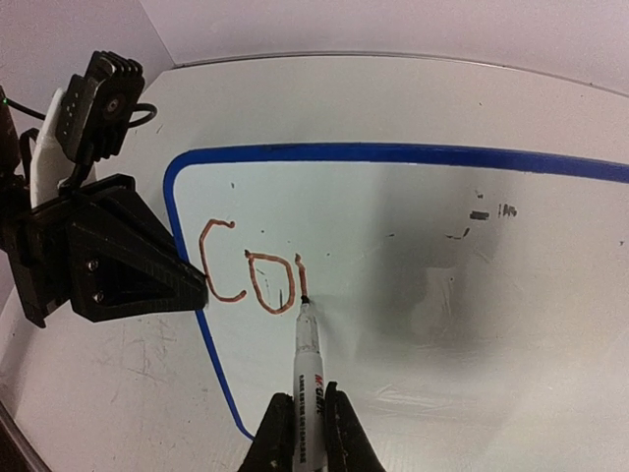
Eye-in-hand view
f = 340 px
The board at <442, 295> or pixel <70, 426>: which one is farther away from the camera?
pixel <70, 426>
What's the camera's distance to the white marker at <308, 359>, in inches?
4.1 inches
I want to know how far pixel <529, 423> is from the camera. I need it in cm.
13.5 centimetres
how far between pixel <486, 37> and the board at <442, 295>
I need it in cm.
49.1 centimetres
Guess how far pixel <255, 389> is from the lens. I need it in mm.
188 millimetres
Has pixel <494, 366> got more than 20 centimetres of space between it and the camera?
no
